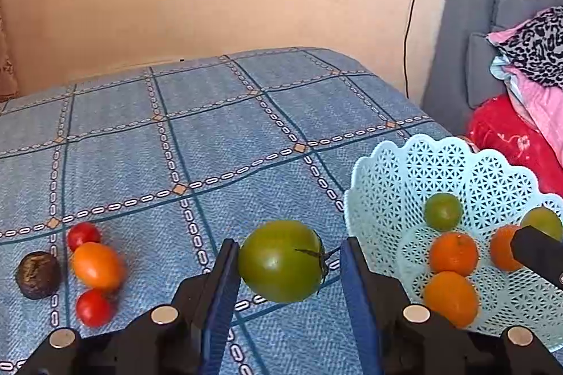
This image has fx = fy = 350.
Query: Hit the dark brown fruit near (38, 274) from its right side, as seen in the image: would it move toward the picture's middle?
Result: no
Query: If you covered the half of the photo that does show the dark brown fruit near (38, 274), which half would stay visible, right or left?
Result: right
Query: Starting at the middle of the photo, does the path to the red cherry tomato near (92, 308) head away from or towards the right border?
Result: away from
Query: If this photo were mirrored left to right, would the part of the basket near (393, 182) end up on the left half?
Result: yes
